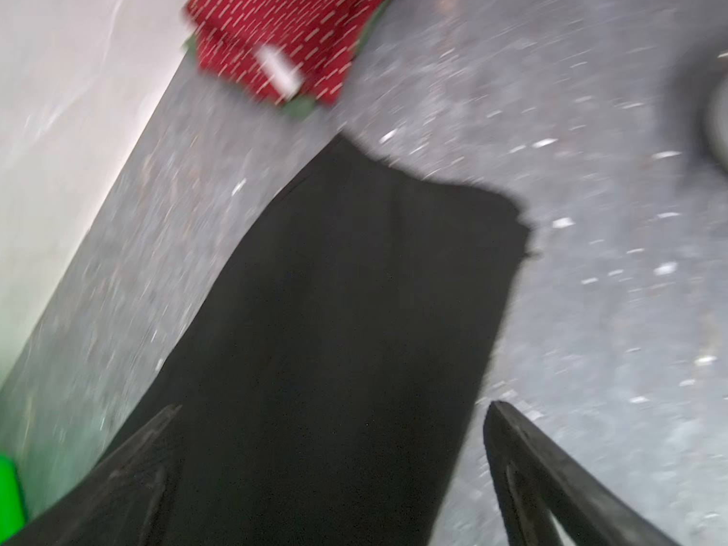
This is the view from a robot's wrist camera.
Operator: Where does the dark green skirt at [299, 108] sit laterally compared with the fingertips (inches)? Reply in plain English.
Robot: Laterally, the dark green skirt at [299, 108] lies away from the gripper tips by 1.3 in left.
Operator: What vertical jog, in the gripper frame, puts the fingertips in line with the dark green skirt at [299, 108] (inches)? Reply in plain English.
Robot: The gripper's vertical error to the dark green skirt at [299, 108], expressed in its own frame, is 2.4 in up.
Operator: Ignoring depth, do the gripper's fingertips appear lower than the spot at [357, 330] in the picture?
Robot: Yes.
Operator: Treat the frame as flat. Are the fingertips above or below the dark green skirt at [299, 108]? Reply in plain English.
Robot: The fingertips appear below the dark green skirt at [299, 108] in the frame.
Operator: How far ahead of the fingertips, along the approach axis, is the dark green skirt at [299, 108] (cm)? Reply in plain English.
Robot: Measured along the approach axis, the fingertips are short of the dark green skirt at [299, 108] by 25.6 cm.
